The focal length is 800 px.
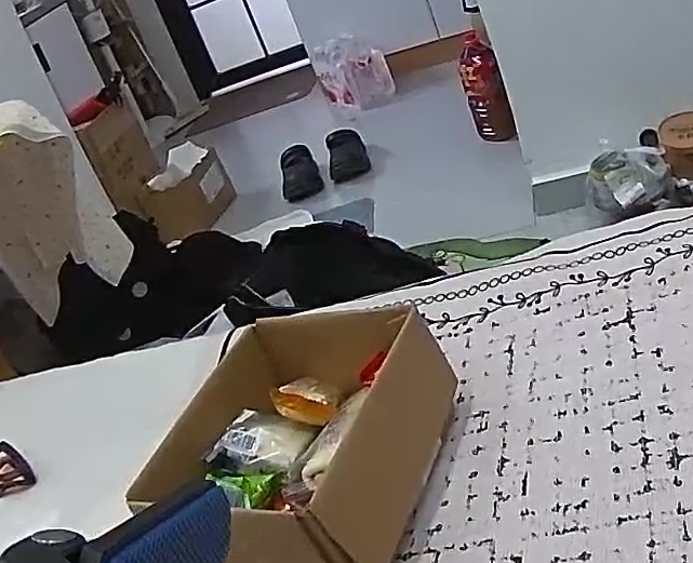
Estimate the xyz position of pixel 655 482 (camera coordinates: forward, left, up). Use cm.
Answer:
(45.9, -18.7, -12.5)

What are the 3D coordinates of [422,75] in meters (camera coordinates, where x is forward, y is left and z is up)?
(2.709, -0.248, 0.710)

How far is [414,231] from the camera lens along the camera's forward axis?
1.845m

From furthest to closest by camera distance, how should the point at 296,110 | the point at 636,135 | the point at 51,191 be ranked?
the point at 296,110 → the point at 636,135 → the point at 51,191

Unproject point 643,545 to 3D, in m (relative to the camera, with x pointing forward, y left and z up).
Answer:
(0.425, -0.168, -0.154)

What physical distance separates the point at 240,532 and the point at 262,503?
69 mm

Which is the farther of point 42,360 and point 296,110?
point 296,110

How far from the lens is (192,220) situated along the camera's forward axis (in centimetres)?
224.6

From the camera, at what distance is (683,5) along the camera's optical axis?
1403 millimetres

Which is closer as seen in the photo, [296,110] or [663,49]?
[663,49]

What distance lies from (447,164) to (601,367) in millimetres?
1551

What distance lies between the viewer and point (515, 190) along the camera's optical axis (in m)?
1.817

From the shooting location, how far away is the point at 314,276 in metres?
1.423

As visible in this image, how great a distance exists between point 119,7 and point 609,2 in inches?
97.24

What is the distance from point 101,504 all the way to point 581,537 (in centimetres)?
43.5

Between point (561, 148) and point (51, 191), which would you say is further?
point (561, 148)

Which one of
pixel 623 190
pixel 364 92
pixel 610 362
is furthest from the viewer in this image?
pixel 364 92

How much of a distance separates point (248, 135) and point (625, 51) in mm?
1729

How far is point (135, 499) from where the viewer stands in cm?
51.3

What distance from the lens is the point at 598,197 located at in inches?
58.96

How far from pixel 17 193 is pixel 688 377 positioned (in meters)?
1.255

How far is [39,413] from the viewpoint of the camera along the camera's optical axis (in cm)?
86.7

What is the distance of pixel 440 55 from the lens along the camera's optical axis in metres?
2.745
